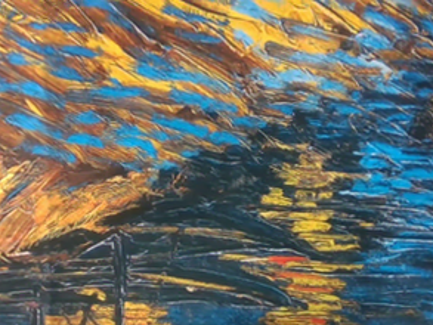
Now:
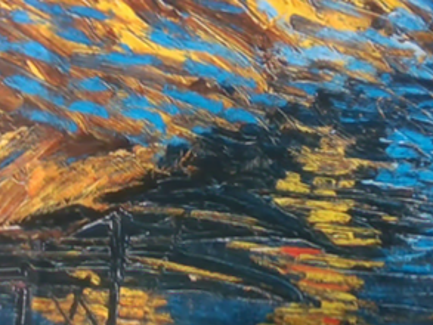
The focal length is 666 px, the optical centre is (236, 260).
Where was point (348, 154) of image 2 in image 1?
[325, 168]
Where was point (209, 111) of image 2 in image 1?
[195, 136]
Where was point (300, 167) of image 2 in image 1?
[282, 182]
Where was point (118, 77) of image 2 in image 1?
[111, 109]
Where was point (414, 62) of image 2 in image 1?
[381, 79]
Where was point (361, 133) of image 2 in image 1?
[336, 148]
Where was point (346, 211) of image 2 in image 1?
[326, 221]
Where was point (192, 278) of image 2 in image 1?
[189, 290]
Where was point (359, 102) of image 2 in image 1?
[333, 119]
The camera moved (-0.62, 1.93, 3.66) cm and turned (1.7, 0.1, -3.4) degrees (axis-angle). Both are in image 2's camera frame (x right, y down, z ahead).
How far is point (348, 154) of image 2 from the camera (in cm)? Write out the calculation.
Match in image 1: (325, 168)
Lens distortion: small
Corrected for the turn = (325, 168) rotated by (-1.7, -0.1, 3.4) degrees = (328, 193)
Shift in y = 193 - 154 = 39 px
Pixels from centre = 193 - 260 = -67 px
Depth = (focal length · move down - pixels from centre · move ahead) / shift = (666 · 1.93 - (-67) · 3.66) / 39 = (1285.38 - (-245.22)) / 39 = 1530.6 / 39 = 39.2 cm
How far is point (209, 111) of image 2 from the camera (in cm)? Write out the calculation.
Match in image 1: (195, 136)
Lens distortion: small
Corrected for the turn = (195, 136) rotated by (-1.7, -0.1, 3.4) degrees = (201, 154)
Shift in y = 154 - 111 = 43 px
Pixels from centre = 154 - 260 = -106 px
Depth = (focal length · move down - pixels from centre · move ahead) / shift = (666 · 1.93 - (-106) · 3.66) / 43 = (1285.38 - (-387.96)) / 43 = 1673.34 / 43 = 38.9 cm
